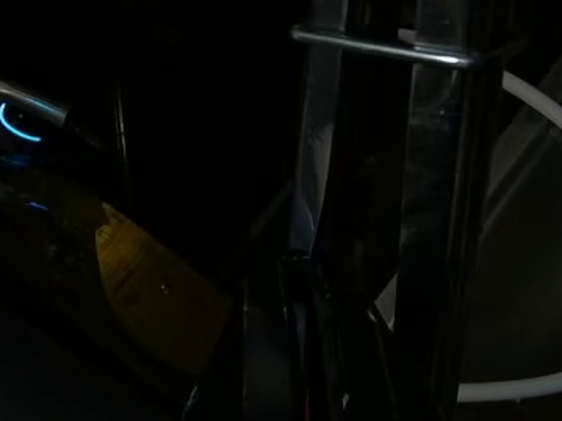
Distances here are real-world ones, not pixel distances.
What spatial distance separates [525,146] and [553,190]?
0.035 metres

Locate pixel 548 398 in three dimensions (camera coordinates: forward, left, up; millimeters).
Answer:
(415, -175, -124)

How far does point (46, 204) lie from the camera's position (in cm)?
39.8

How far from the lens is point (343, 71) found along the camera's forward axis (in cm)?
10.0

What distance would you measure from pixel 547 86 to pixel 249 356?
414mm

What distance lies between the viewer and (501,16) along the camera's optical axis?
8.6 centimetres

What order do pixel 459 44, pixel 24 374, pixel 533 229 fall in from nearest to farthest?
pixel 459 44, pixel 24 374, pixel 533 229

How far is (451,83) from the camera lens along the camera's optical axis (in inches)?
3.45

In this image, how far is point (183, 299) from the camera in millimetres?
433

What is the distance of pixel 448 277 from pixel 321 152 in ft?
0.095

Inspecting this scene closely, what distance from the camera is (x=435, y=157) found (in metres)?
0.091

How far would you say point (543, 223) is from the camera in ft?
1.390

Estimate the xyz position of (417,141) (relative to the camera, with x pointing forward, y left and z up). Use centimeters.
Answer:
(9.2, -2.0, 1.0)

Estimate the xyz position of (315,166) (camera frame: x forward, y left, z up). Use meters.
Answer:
(0.107, -0.006, 0.007)

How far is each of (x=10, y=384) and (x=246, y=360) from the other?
235mm

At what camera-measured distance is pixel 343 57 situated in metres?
0.099

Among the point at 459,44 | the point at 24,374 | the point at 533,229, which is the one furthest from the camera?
the point at 533,229

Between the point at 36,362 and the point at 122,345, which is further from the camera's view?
the point at 122,345

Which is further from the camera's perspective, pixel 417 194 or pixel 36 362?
pixel 36 362

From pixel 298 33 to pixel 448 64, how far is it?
27 millimetres

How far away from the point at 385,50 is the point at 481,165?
22 mm

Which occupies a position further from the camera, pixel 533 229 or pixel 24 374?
pixel 533 229

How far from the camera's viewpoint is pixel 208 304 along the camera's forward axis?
0.436m
